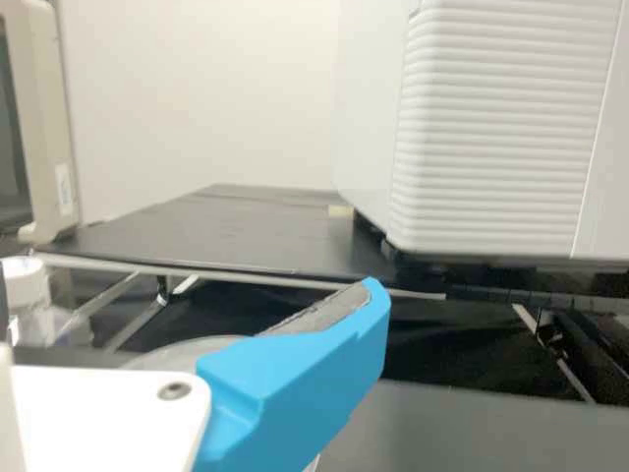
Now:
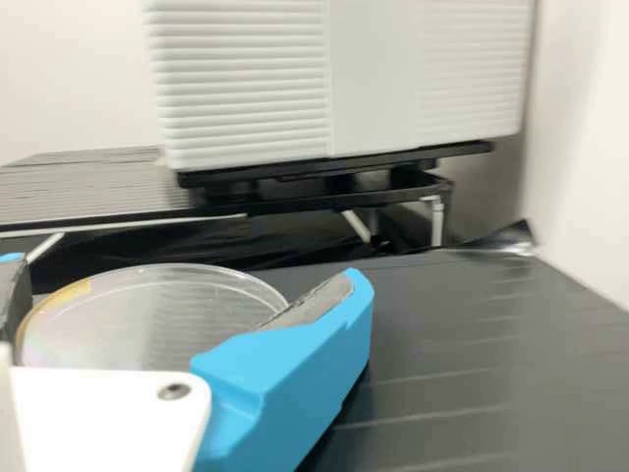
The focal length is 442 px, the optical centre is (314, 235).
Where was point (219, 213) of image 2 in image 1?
[417, 290]
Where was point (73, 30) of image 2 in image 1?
[264, 79]
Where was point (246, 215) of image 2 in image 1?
[444, 297]
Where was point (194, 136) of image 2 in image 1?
[430, 218]
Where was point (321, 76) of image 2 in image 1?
[579, 171]
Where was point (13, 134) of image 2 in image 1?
[196, 162]
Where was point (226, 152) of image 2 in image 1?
[458, 239]
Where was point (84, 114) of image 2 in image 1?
[258, 153]
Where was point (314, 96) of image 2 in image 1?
[565, 192]
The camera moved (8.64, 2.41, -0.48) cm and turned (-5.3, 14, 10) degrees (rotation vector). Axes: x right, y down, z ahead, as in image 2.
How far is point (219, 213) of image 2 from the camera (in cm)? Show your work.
Same point in image 1: (417, 290)
Lens distortion: small
With the camera's turn undone = (417, 290) rotated by (5.3, -14, -10) degrees = (312, 239)
Disparity in x = 312 - 219 = 93 px
Pixels from centre = 312 - 314 = -2 px
Depth = (focal length × move right - pixels from centre × move ahead) / disparity = (442 × 8.64 - (-2) × (-0.48)) / 93 = (3818.88 - 0.96) / 93 = 3817.92 / 93 = 41.1 cm
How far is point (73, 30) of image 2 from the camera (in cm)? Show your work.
Same point in image 1: (264, 79)
Lens distortion: small
With the camera's turn undone = (264, 79) rotated by (5.3, -14, -10) degrees = (111, 41)
Disparity in x = 111 - 73 = 38 px
Pixels from centre = 111 - 314 = -203 px
Depth = (focal length × move right - pixels from centre × move ahead) / disparity = (442 × 8.64 - (-203) × (-0.48)) / 38 = (3818.88 - 97.44) / 38 = 3721.44 / 38 = 97.9 cm
